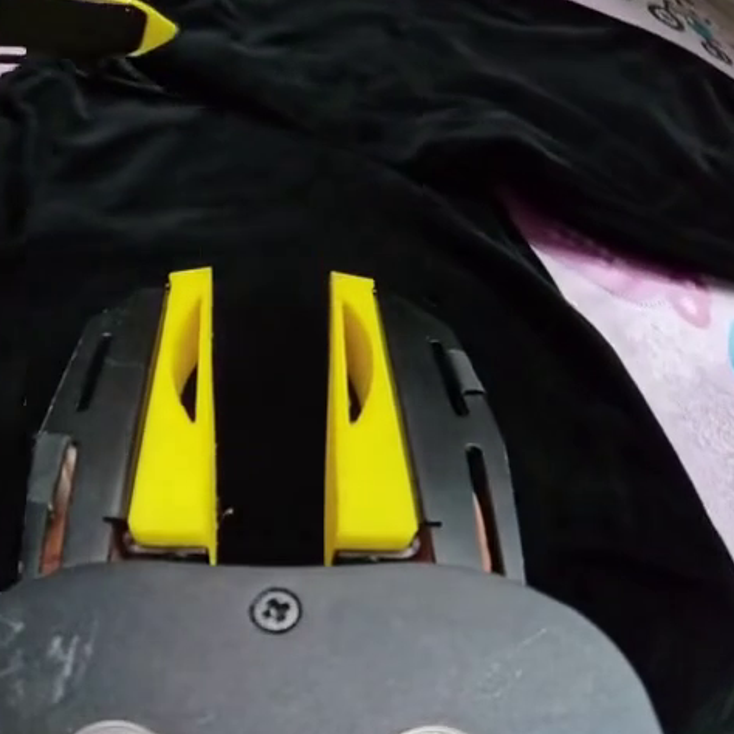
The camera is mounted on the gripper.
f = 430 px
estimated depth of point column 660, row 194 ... 29 cm.
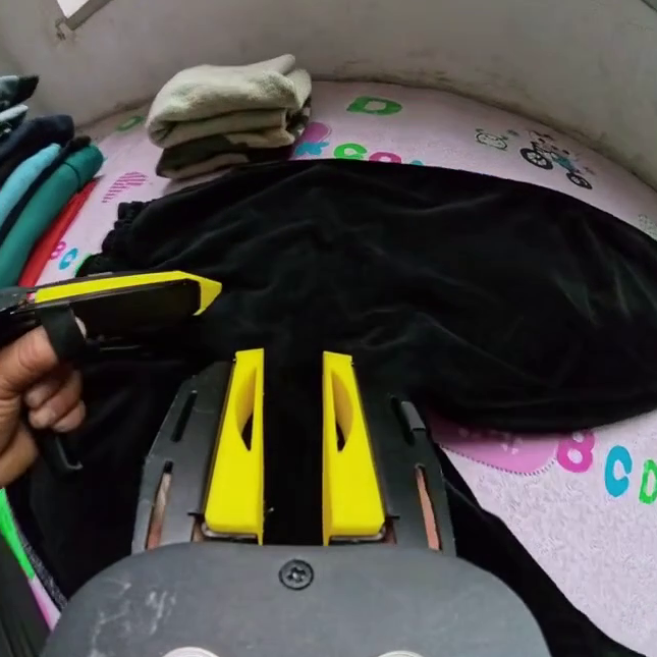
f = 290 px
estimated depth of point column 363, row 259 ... 28 cm.
